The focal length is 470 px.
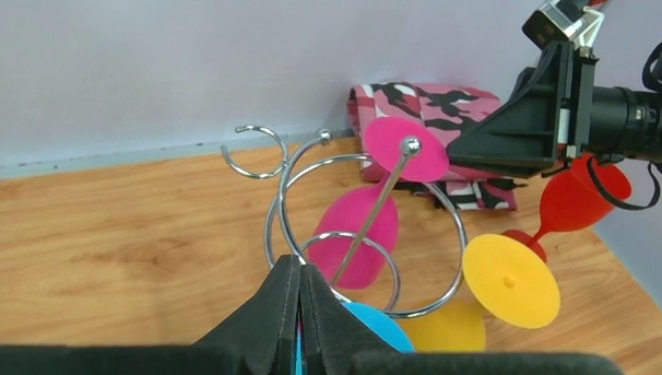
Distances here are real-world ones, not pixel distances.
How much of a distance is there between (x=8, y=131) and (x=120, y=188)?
141 millimetres

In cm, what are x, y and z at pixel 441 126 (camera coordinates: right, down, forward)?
(16.4, -9.1, 72.2)

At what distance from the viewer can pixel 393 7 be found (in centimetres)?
64.9

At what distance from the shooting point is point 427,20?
0.70 m

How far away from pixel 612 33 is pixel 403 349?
29.37 inches

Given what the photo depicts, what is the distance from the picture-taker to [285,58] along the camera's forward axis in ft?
2.08

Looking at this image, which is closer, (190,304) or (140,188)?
(190,304)

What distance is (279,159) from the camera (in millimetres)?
689

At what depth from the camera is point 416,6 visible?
66.7cm

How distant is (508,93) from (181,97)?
63.2 cm

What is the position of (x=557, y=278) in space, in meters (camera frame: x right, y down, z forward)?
(0.328, 0.132, 0.697)

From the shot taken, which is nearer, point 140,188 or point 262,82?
point 140,188

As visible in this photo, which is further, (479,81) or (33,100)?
(479,81)

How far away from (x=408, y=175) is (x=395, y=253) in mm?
279

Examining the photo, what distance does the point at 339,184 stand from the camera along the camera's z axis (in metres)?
0.69

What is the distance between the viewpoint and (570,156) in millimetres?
375

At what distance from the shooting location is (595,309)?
67.8 cm

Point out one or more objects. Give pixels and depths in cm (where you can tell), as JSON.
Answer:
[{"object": "red glass", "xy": [571, 199]}, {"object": "pink camouflage cloth", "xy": [424, 109], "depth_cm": 72.8}, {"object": "blue glass", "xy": [380, 328]}]
